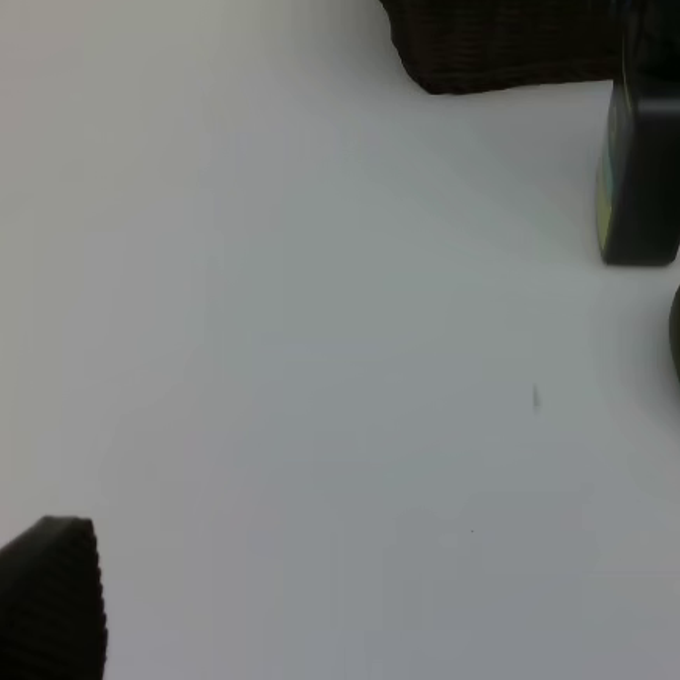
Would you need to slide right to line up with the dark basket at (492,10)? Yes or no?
yes

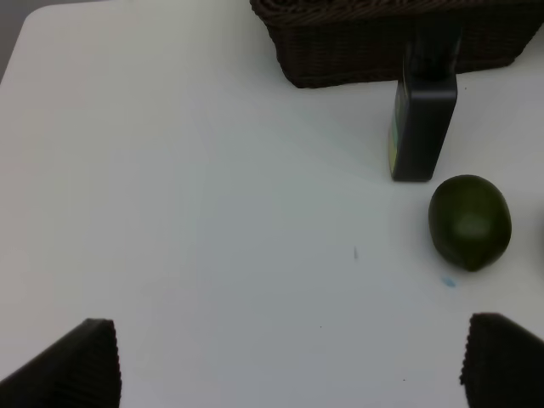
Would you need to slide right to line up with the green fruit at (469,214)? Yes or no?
yes

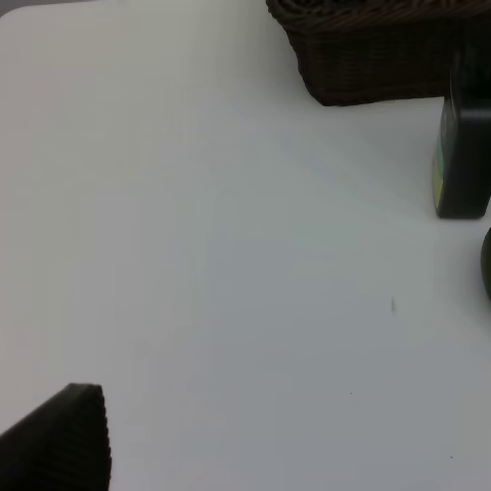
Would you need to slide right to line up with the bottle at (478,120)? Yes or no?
yes

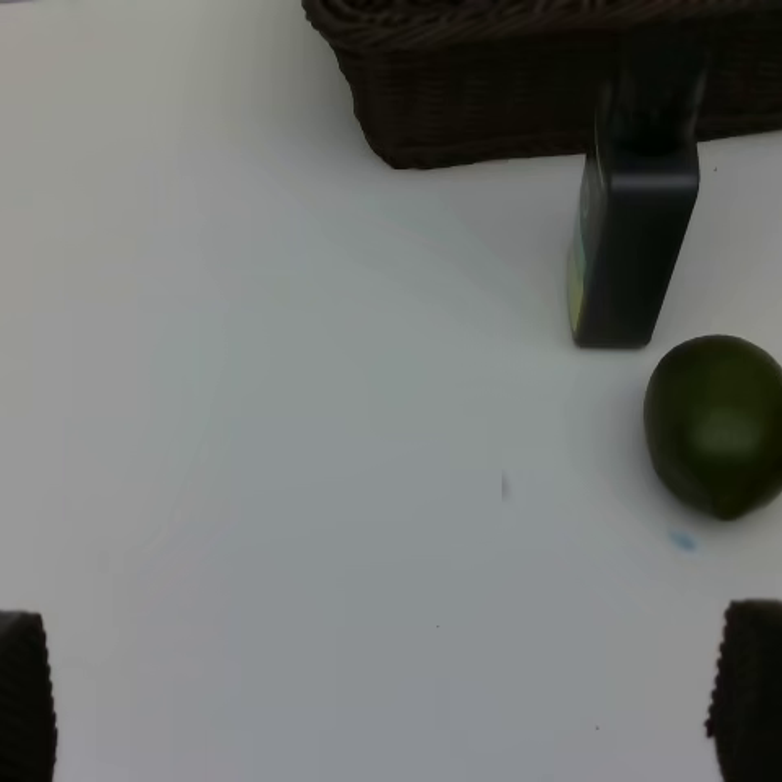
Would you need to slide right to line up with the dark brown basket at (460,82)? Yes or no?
yes

